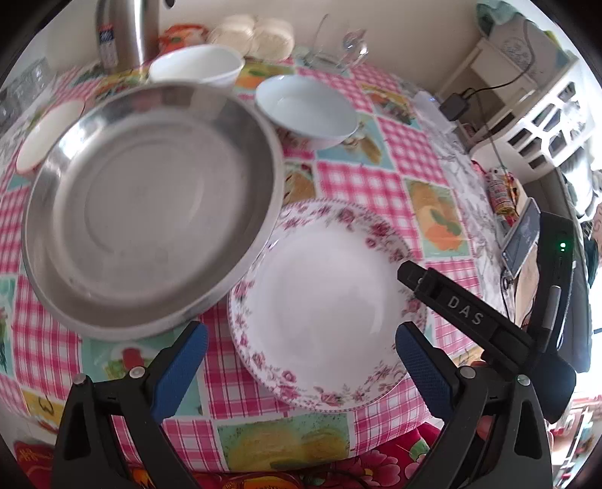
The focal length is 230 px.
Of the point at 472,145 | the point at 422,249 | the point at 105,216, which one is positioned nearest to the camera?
the point at 105,216

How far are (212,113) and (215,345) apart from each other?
203 millimetres

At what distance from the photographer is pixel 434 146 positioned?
1.187ft

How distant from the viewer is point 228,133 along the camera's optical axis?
18.7 centimetres

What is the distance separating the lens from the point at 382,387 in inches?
6.39

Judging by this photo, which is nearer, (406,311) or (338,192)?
(406,311)

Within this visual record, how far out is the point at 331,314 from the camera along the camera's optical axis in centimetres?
19.4

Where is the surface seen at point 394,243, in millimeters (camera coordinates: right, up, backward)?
(93, 1, -216)

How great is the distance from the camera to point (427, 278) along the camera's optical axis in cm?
11.0

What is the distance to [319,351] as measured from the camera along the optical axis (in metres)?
0.180

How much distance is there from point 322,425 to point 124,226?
23.5 cm

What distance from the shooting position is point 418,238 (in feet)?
0.859

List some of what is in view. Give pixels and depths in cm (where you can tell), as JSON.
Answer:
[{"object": "steel plate", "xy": [149, 202], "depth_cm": 15.7}, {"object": "steel flask", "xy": [127, 28]}, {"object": "small white dish", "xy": [48, 135]}]

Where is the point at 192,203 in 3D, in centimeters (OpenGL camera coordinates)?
(-8.6, 3.4, -17.0)

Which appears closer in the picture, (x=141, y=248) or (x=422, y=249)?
(x=141, y=248)

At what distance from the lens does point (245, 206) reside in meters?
0.177

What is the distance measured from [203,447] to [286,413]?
3.17 inches

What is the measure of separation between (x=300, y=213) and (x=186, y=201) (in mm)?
96
